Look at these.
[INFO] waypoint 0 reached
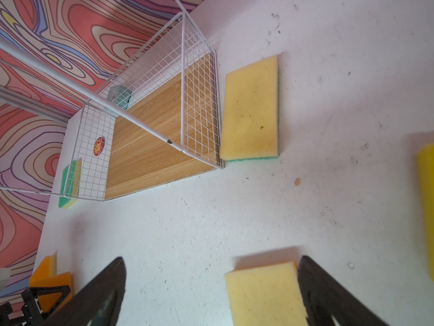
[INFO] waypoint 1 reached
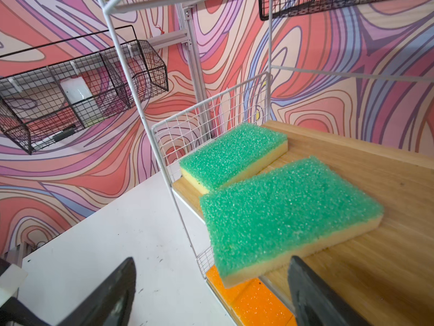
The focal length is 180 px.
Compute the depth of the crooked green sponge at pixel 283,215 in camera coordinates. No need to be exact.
Approximately 135 millimetres
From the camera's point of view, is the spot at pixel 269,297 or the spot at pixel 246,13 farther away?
The spot at pixel 246,13
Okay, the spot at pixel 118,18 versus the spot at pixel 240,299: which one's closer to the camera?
The spot at pixel 240,299
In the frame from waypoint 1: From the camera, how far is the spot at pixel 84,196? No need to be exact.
Approximately 602 millimetres
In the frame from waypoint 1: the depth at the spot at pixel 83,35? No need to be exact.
Approximately 471 millimetres
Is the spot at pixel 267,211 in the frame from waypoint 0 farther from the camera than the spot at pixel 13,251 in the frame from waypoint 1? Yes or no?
No
